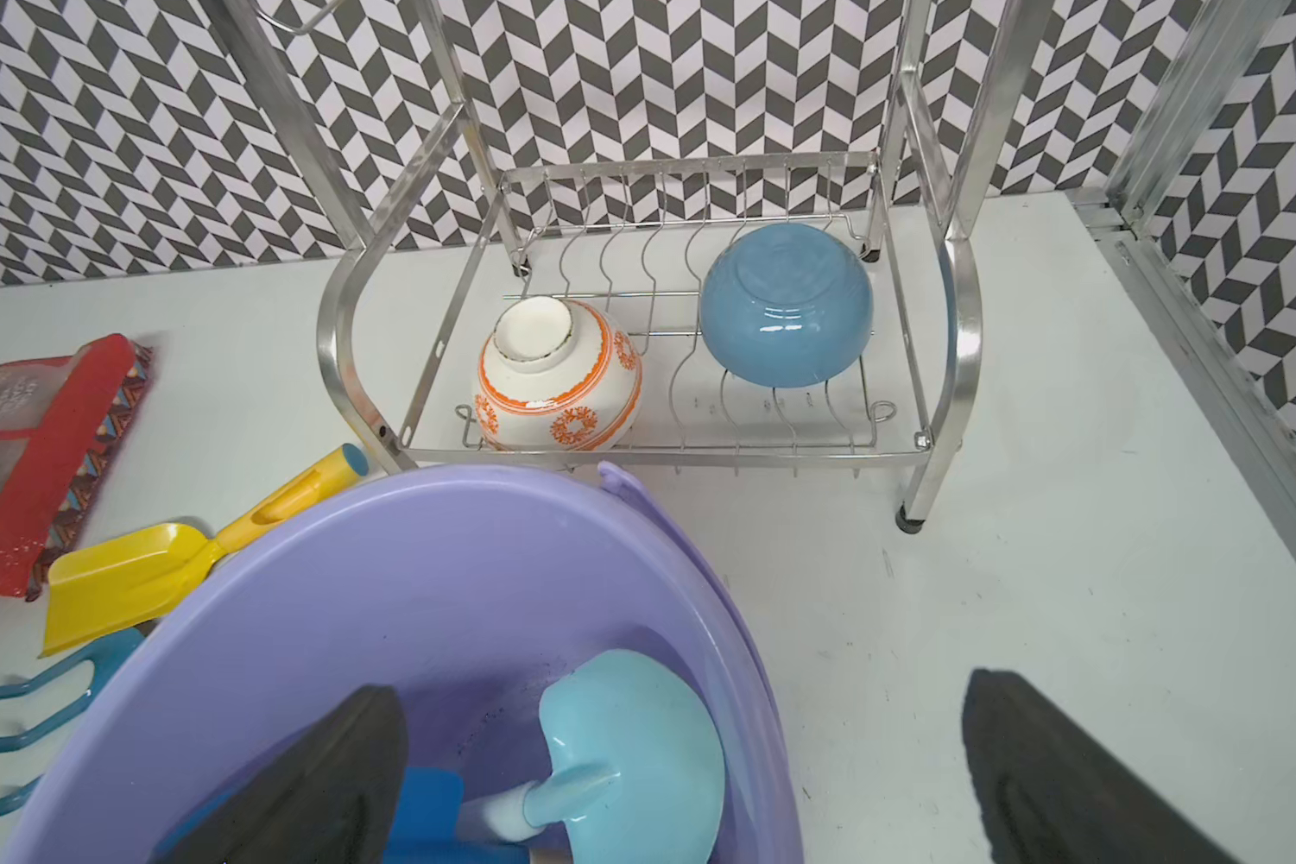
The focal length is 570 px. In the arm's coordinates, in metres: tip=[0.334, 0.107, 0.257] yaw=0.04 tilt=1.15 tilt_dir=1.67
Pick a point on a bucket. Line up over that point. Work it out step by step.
Bucket: at (458, 581)
Going straight down, the gripper lands at: (700, 789)
Error right in the picture ≈ -0.093 m
Error up in the picture ≈ 0.063 m
Picture right, in the arm's axes = (cos(yaw), sin(yaw)) = (cos(0.04), sin(0.04)) = (0.999, 0.040)
Picture up, in the arm's axes = (-sin(yaw), cos(yaw)) = (-0.040, 0.999)
Move = error right × picture right + error up × picture up = -0.093 × (0.999, 0.040) + 0.063 × (-0.040, 0.999) = (-0.095, 0.059) m
Goal = tip + move = (0.334, 0.107) + (-0.095, 0.059) = (0.239, 0.166) m
Length of the move = √((-0.095)² + 0.059²) = 0.112 m
Lined up before the move (within 0.02 m)? 0.112 ≥ 0.02, so no
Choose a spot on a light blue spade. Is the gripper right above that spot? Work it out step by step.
Light blue spade: at (635, 786)
Going straight down, the gripper lands at: (700, 789)
Error right in the picture ≈ -0.022 m
Error up in the picture ≈ 0.001 m
Picture right, in the arm's axes = (cos(yaw), sin(yaw)) = (cos(0.04), sin(0.04)) = (0.999, 0.040)
Picture up, in the arm's axes = (-sin(yaw), cos(yaw)) = (-0.040, 0.999)
Move = error right × picture right + error up × picture up = -0.022 × (0.999, 0.040) + 0.001 × (-0.040, 0.999) = (-0.022, 0.000) m
Goal = tip + move = (0.334, 0.107) + (-0.022, 0.000) = (0.312, 0.107) m
Length of the move = √((-0.022)² + 0.000²) = 0.022 m
Lined up (within 0.02 m)? 0.022 ≥ 0.02, so no
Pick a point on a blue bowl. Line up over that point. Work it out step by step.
Blue bowl: at (786, 290)
Going straight down, the gripper lands at: (700, 789)
Error right in the picture ≈ 0.061 m
Error up in the picture ≈ 0.234 m
Picture right, in the arm's axes = (cos(yaw), sin(yaw)) = (cos(0.04), sin(0.04)) = (0.999, 0.040)
Picture up, in the arm's axes = (-sin(yaw), cos(yaw)) = (-0.040, 0.999)
Move = error right × picture right + error up × picture up = 0.061 × (0.999, 0.040) + 0.234 × (-0.040, 0.999) = (0.052, 0.236) m
Goal = tip + move = (0.334, 0.107) + (0.052, 0.236) = (0.386, 0.343) m
Length of the move = √(0.052² + 0.236²) = 0.242 m
Lined up before the move (within 0.02 m)? 0.242 ≥ 0.02, so no
